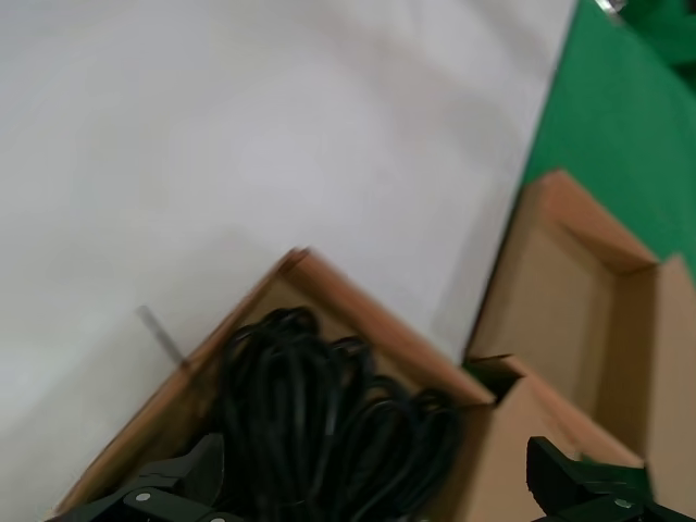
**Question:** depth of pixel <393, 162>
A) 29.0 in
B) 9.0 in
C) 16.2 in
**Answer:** C

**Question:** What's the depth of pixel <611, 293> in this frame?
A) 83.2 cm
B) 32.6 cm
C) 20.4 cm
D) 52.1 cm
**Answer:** D

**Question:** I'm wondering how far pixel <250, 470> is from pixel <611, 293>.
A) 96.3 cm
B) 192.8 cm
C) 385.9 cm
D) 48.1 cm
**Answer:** D

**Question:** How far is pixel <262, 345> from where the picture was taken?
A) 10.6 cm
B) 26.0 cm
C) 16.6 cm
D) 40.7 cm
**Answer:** B

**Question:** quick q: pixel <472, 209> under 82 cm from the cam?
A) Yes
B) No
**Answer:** A

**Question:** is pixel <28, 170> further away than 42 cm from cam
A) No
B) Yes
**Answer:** A

